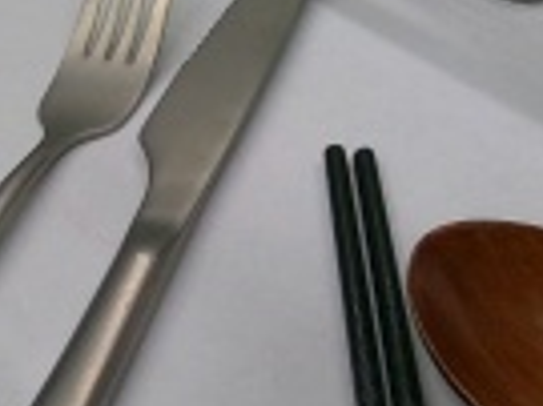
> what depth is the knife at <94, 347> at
About 15.0 centimeters.
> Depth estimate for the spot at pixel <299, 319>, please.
About 15.9 centimeters.
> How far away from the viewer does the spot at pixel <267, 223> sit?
About 17.5 centimeters.
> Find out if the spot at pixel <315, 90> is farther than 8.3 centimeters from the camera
Yep.
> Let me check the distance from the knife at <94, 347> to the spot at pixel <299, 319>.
About 3.7 centimeters.
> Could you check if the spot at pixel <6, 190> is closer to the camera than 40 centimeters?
Yep.
